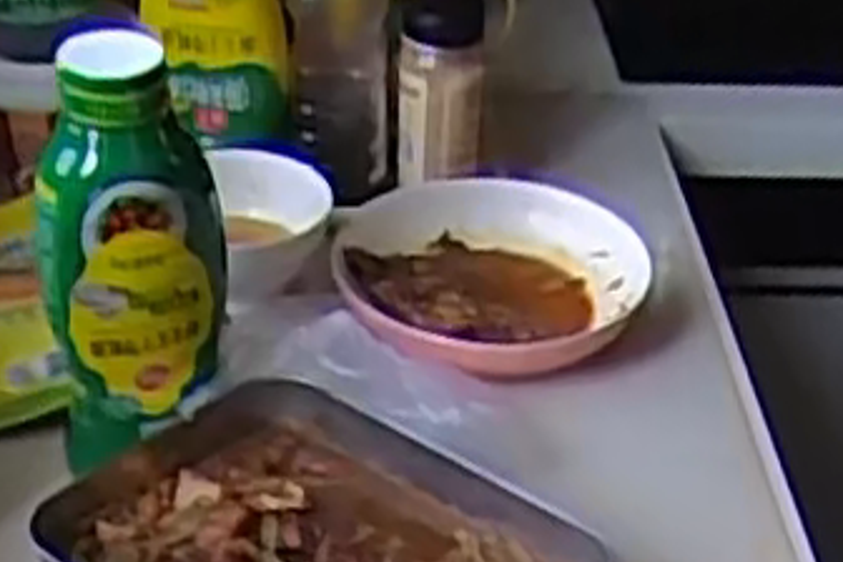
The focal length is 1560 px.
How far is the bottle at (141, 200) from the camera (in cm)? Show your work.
Endpoints: (121, 25), (141, 425)
Actual size ~ 21.3 cm
Size in pixels = sqrt((141 - 121)**2 + (425 - 25)**2) = 400 px
Distance from the camera = focal length * actual size / size in pixels = 1560 * 21.3 / 400 = 83.1 cm
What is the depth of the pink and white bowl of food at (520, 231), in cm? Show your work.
Endpoints: (333, 237), (647, 300)
Actual size ~ 21.3 cm
Size in pixels = sqrt((647 - 333)**2 + (300 - 237)**2) = 320 px
Distance from the camera = focal length * actual size / size in pixels = 1560 * 21.3 / 320 = 103.8 cm
